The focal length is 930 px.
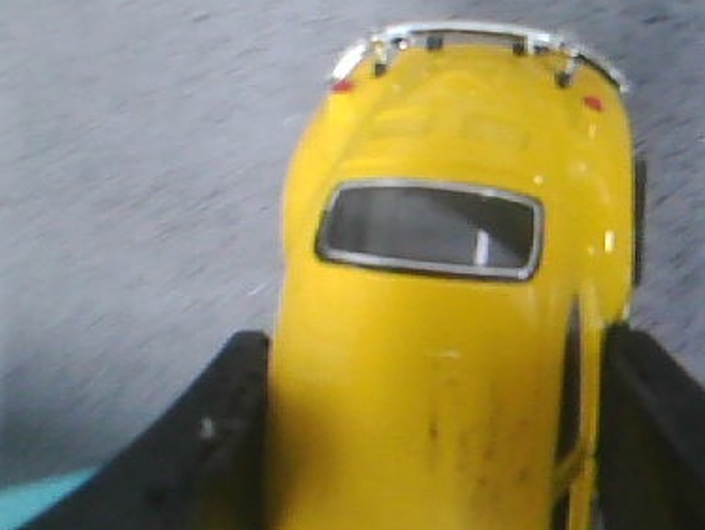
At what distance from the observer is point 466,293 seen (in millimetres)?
95

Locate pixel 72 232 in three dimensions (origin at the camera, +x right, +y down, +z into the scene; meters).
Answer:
(-0.098, -0.012, 0.339)

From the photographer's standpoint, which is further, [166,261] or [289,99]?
[166,261]

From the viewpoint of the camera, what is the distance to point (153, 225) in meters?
0.322

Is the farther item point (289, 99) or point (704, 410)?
point (289, 99)

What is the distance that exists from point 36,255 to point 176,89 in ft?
0.274

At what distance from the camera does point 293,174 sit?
114mm

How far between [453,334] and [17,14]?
30.0 cm

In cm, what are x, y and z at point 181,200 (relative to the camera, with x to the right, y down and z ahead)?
(-5.7, -2.2, 31.6)

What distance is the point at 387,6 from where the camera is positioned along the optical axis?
275mm

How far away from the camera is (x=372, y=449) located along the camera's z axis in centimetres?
9.6

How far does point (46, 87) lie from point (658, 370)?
292mm

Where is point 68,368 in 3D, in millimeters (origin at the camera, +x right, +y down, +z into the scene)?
(-98, 35, 343)

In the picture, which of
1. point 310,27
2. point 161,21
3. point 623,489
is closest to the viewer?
point 623,489

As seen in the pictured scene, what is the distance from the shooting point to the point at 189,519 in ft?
0.244

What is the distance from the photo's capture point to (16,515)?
28.3 cm

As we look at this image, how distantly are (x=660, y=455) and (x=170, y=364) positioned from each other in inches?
9.96

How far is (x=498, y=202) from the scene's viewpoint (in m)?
0.096

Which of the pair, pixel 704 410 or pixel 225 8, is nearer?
pixel 704 410

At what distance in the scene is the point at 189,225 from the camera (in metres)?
0.315

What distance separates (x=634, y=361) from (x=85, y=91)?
0.273 meters

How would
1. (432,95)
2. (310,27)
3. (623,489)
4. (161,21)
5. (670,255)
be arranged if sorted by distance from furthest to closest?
(161,21) > (310,27) > (670,255) > (432,95) > (623,489)
